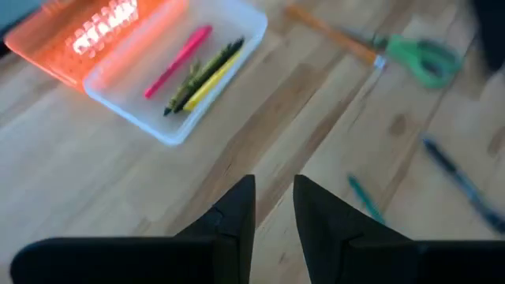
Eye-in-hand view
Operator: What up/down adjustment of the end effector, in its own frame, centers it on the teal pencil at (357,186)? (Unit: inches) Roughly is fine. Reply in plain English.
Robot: The up/down offset of the teal pencil at (357,186) from the tool axis, in gripper coordinates, is 4 in down.
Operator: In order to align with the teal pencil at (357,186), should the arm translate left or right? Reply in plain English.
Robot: The lateral correction needed for the teal pencil at (357,186) is to the right.
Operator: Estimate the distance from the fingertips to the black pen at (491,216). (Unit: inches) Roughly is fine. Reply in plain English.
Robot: Measured from the fingertips, the black pen at (491,216) is 12 in away.
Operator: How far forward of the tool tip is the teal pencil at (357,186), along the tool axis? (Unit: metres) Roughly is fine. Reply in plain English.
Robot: In the pointing direction, the distance still to close between the jaws and the teal pencil at (357,186) is 0.16 m.
